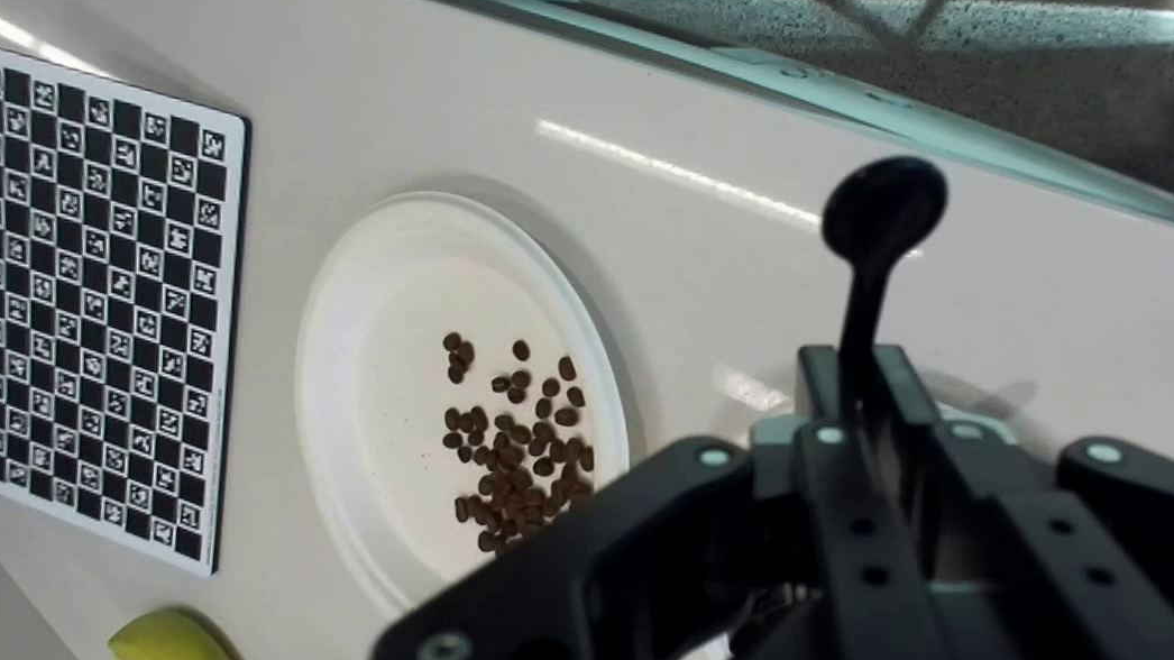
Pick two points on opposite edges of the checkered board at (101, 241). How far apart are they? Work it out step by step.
Physical span ≈ 29.6 cm
Endpoints: (84, 525), (112, 81)
Apparent span = √((112 − 84)² + (525 − 81)²) = 445 px
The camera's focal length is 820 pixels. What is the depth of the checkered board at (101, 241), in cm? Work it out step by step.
Depth = focal length × physical span ÷ apparent span = 820 × 29.6 ÷ 445 = 54.5 cm
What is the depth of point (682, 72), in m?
0.32
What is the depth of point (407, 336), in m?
0.40
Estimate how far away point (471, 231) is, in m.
0.36
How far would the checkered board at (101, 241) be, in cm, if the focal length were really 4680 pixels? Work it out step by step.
Depth = focal length × physical span ÷ apparent span = 4680 × 29.6 ÷ 445 = 311.3 cm
